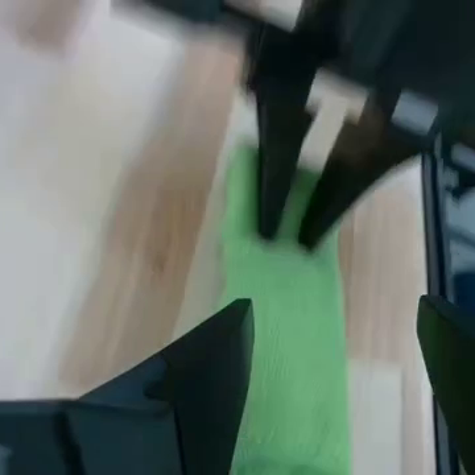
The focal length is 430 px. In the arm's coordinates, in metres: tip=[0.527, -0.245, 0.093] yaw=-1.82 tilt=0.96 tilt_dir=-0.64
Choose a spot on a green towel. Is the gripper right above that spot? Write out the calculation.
Green towel: at (294, 426)
Going straight down, the gripper lands at: (213, 381)
Error right in the picture ≈ 0.039 m
Error up in the picture ≈ -0.016 m
Picture right, in the arm's axes = (cos(yaw), sin(yaw)) = (cos(-1.82), sin(-1.82)) = (-0.247, -0.969)
Picture up, in the arm's axes = (-sin(yaw), cos(yaw)) = (0.969, -0.247)
Move = error right × picture right + error up × picture up = 0.039 × (-0.247, -0.969) + (-0.016) × (0.969, -0.247) = (-0.025, -0.034) m
Target = tip + move = (0.527, -0.245) + (-0.025, -0.034) = (0.502, -0.279) m
Length of the move = √((-0.025)² + (-0.034)²) = 0.042 m
Lined up (within 0.02 m)? 0.042 ≥ 0.02, so no
